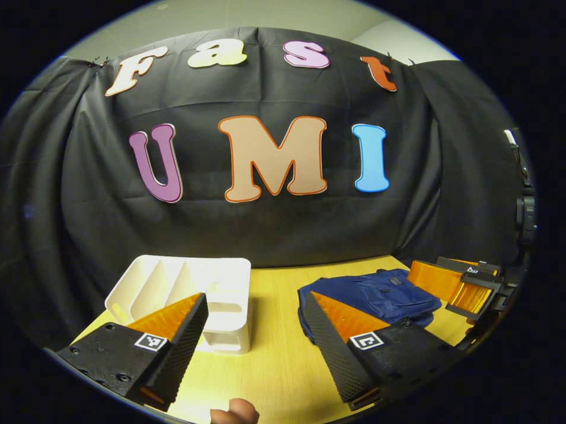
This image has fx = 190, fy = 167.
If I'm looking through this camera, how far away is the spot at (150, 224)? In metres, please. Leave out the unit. 0.58
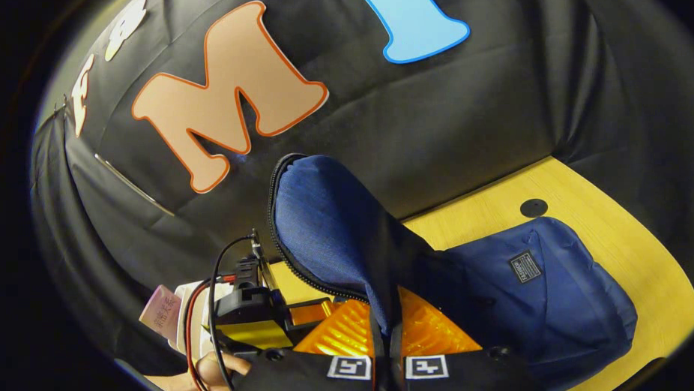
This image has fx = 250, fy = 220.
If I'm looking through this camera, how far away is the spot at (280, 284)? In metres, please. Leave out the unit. 0.56
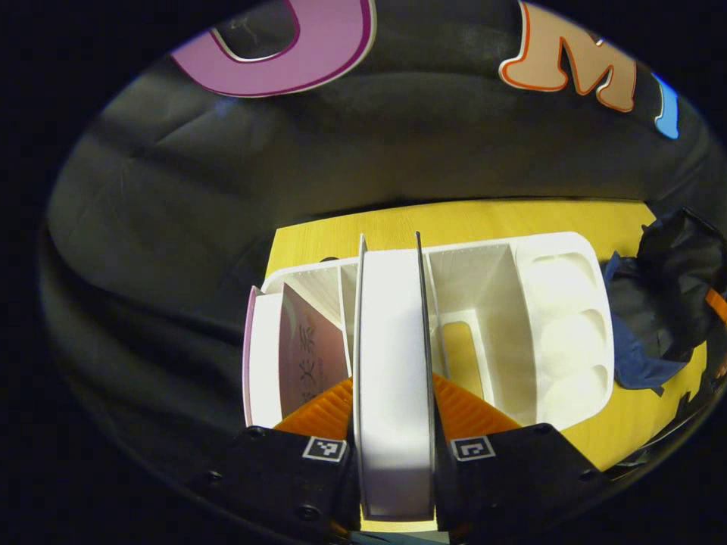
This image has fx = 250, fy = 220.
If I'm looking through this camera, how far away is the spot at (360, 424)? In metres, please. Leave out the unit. 0.08
